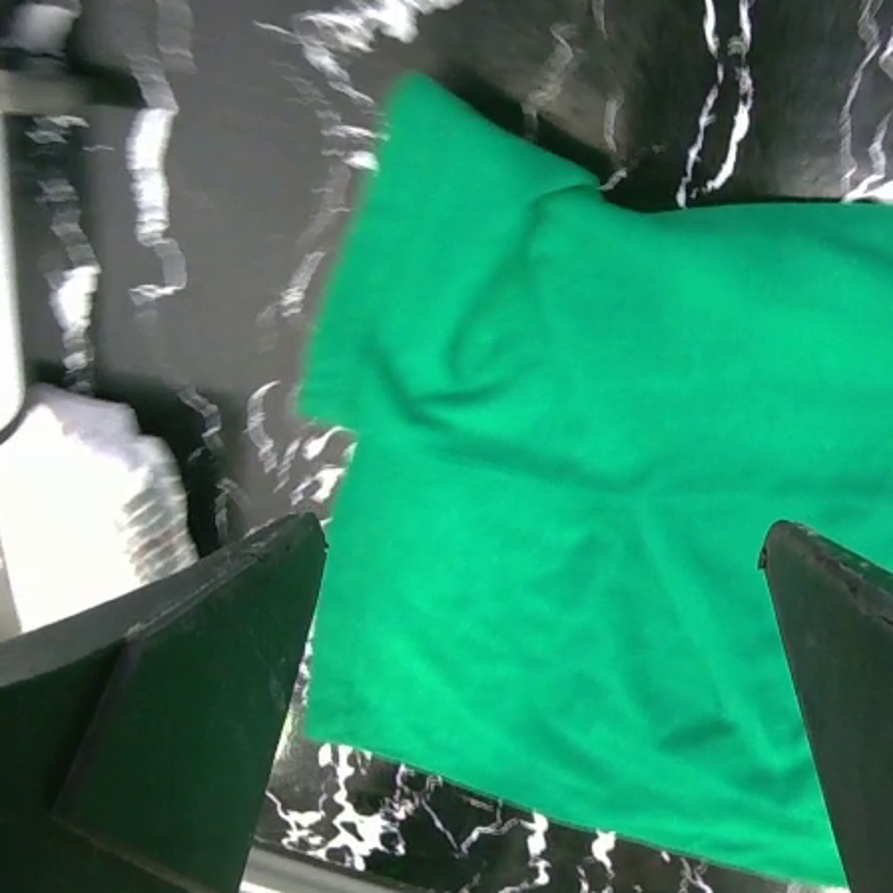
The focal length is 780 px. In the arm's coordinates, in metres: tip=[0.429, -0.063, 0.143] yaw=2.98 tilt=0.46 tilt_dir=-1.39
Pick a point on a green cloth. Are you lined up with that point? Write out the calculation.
Green cloth: at (589, 393)
Where the gripper would land: (611, 331)
Gap right in the image ≈ -0.006 m
Gap up in the image ≈ -0.023 m
Image right, in the arm's axes = (cos(yaw), sin(yaw)) = (cos(2.98), sin(2.98)) = (-0.987, 0.161)
Image up, in the arm's axes = (-sin(yaw), cos(yaw)) = (-0.161, -0.987)
Move = gap right · image right + gap up · image up = -0.006 · (-0.987, 0.161) + (-0.023) · (-0.161, -0.987) = (0.010, 0.022) m
Goal = tip + move = (0.429, -0.063) + (0.010, 0.022) = (0.439, -0.041) m
Length of the move = √(0.010² + 0.022²) = 0.024 m
Lined up (within 0.02 m)? 0.024 ≥ 0.02, so no
